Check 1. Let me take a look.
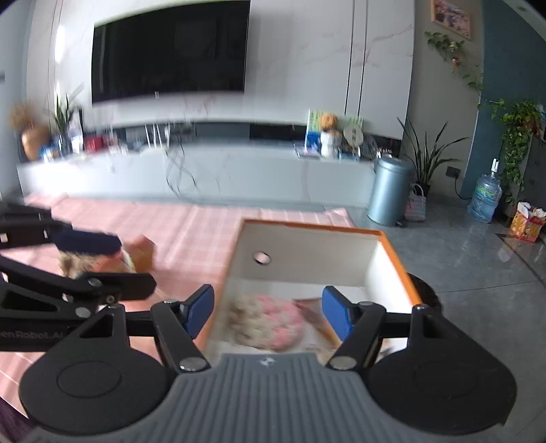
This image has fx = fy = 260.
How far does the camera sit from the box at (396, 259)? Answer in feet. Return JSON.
{"result_ft": 1.0}

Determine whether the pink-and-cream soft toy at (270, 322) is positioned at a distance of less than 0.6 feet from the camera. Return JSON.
{"result": false}

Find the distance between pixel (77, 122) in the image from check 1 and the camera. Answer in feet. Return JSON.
{"result_ft": 5.1}

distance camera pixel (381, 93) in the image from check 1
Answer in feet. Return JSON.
{"result_ft": 4.9}

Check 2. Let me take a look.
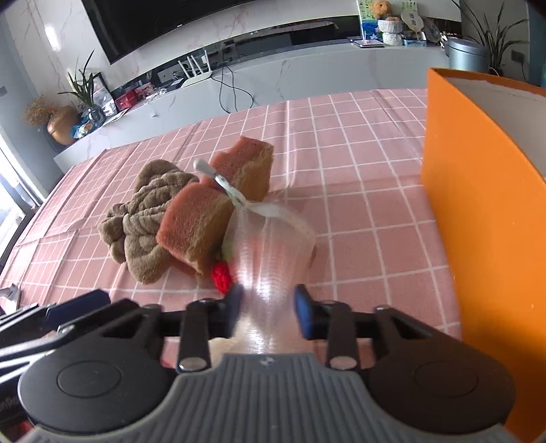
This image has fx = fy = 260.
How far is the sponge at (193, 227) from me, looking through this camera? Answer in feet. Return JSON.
{"result_ft": 0.5}

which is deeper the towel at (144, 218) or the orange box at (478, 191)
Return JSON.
{"result": "towel"}

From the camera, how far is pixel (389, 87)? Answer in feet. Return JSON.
{"result_ft": 3.8}

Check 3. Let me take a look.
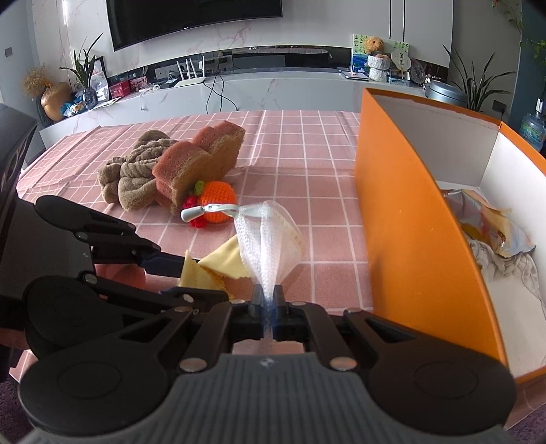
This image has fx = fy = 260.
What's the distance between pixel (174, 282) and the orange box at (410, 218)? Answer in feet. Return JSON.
{"result_ft": 0.6}

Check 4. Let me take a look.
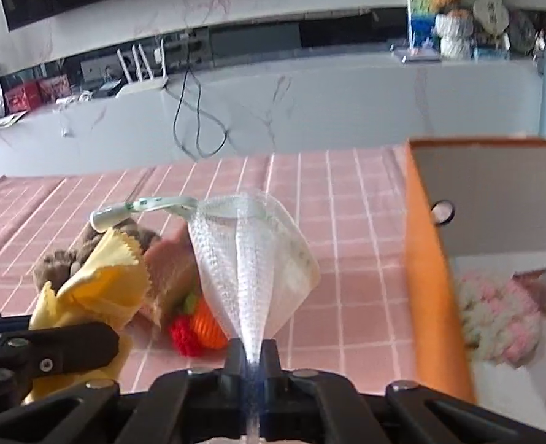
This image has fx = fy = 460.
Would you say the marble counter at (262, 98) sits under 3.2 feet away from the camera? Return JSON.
{"result": false}

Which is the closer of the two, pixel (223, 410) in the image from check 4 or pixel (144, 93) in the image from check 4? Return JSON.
{"result": "pixel (223, 410) in the image from check 4"}

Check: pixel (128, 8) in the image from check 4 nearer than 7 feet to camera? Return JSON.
{"result": true}

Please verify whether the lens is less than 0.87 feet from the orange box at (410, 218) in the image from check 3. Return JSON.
{"result": true}

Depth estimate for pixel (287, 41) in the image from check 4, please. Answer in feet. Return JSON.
{"result_ft": 5.6}

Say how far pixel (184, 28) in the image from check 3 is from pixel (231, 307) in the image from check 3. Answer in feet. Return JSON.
{"result_ft": 5.8}

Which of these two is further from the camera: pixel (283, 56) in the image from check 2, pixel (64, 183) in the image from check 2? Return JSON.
{"result": "pixel (283, 56) in the image from check 2"}

